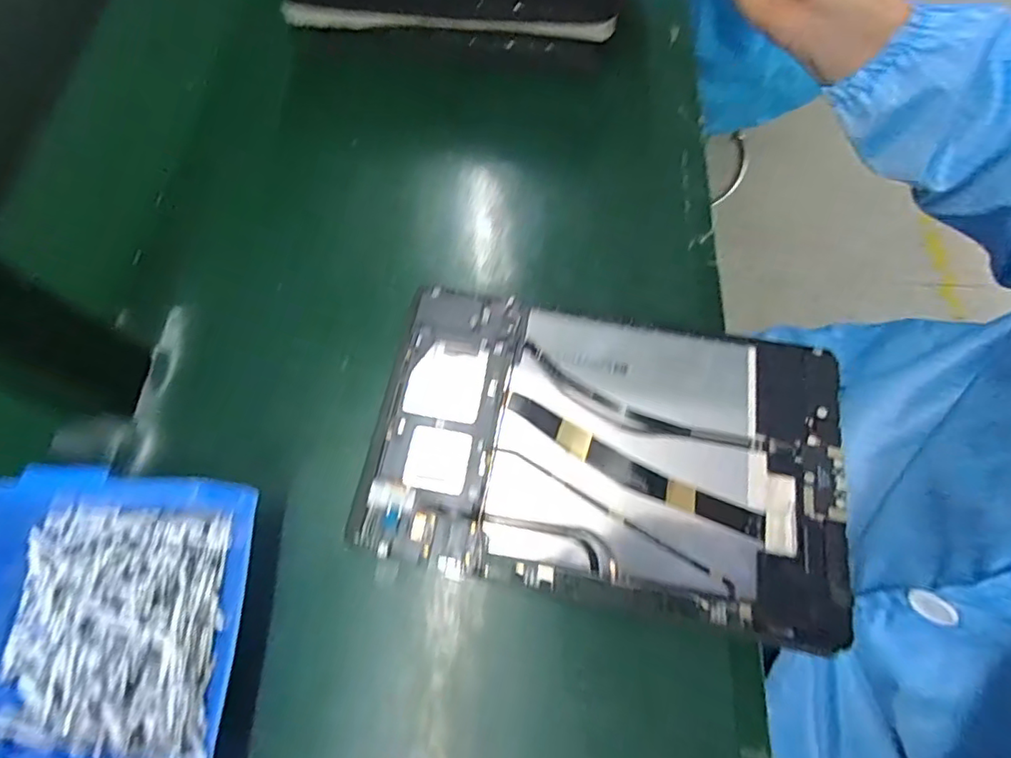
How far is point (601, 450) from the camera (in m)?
0.30
